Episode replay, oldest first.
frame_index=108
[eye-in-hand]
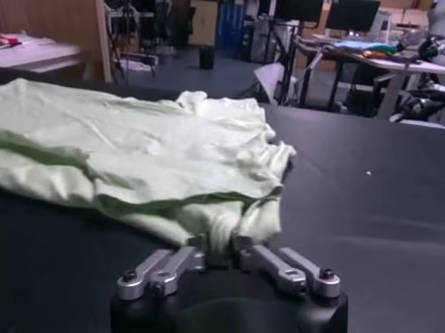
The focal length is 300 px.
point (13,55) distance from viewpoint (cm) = 87.8
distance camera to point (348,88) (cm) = 383.2
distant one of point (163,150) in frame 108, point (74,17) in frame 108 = point (74,17) in frame 108
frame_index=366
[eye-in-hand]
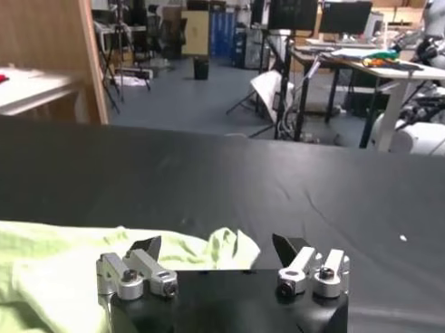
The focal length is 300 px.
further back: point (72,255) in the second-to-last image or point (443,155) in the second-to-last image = point (443,155) in the second-to-last image
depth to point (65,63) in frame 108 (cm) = 105.3
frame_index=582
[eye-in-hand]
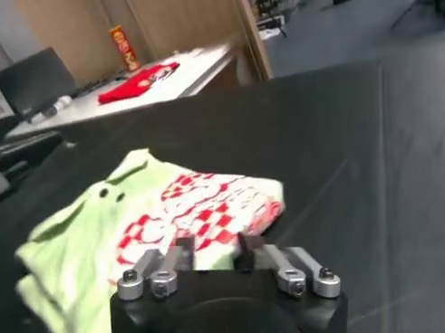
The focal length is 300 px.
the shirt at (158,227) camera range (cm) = 26.6
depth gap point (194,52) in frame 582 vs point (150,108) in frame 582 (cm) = 37.5
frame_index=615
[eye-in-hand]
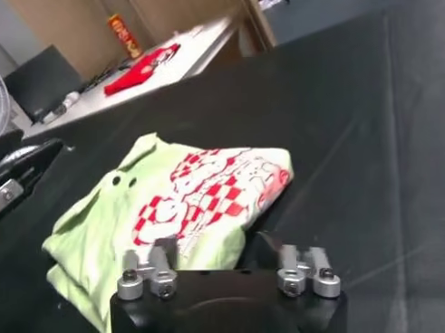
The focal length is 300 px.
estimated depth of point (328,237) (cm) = 22.1
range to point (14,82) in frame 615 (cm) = 133.9
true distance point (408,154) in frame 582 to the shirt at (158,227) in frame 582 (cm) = 24.2
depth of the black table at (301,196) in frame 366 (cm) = 40.4
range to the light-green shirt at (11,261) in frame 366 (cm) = 25.1
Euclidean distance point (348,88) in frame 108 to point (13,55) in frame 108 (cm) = 374.6
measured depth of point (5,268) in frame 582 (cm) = 38.8
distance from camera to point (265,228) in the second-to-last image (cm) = 27.7
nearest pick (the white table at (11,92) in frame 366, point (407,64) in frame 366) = white table at (11,92) in frame 366
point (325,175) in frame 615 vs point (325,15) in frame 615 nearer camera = point (325,175) in frame 615
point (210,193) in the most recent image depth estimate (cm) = 26.4
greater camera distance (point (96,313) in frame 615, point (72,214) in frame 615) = point (72,214) in frame 615
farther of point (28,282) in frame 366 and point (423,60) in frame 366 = point (423,60) in frame 366
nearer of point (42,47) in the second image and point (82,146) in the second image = point (82,146) in the second image
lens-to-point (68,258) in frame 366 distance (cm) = 26.7
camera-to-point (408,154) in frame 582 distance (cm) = 28.8
